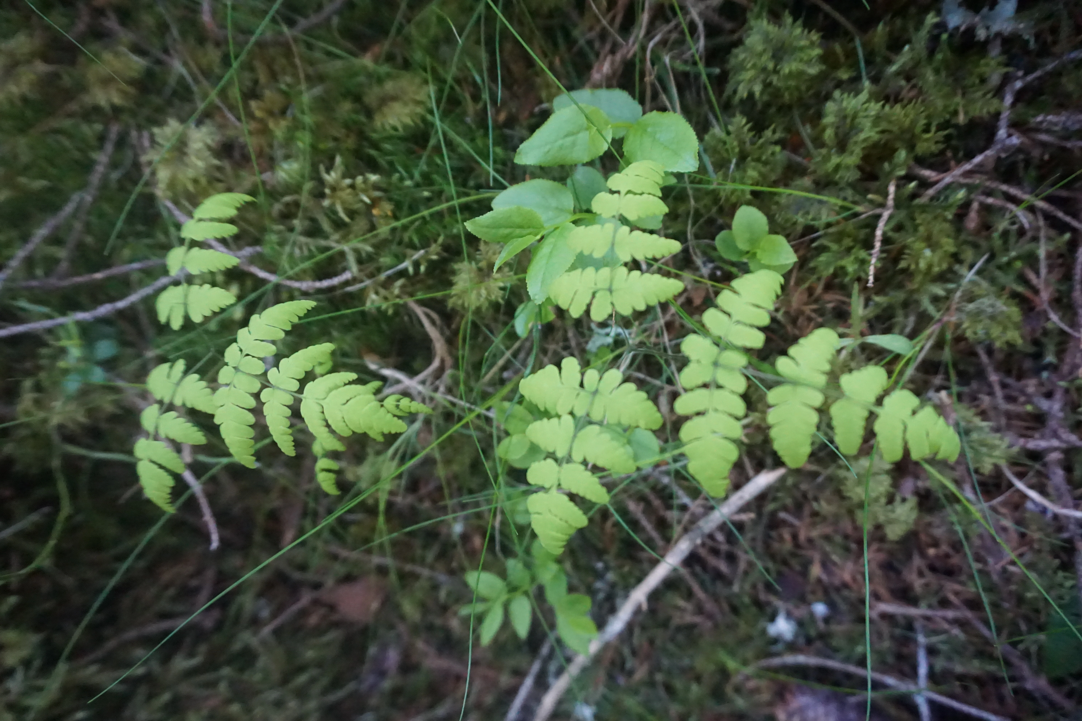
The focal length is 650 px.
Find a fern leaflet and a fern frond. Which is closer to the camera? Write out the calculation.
Fern leaflet: at (800, 395), depth: about 21.4 cm
Fern frond: at (590, 395), depth: about 24.5 cm
Depths: 21.4 < 24.5
Closer to the camera: fern leaflet
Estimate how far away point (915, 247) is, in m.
0.289
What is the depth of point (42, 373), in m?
0.332
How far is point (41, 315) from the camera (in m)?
0.334
